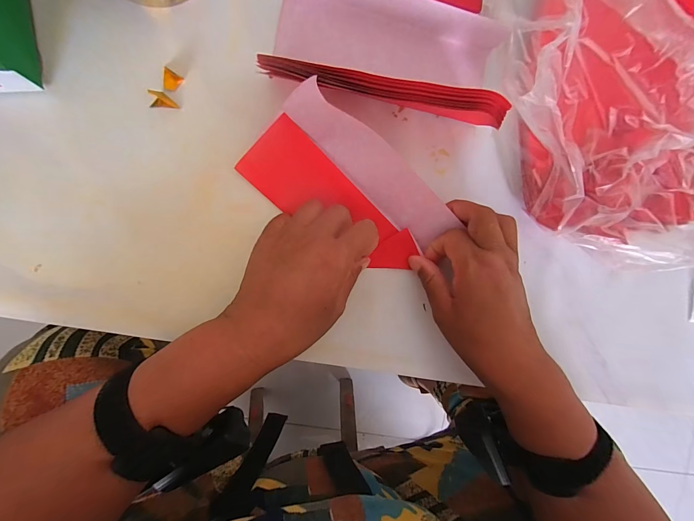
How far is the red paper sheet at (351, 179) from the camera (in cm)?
26.0
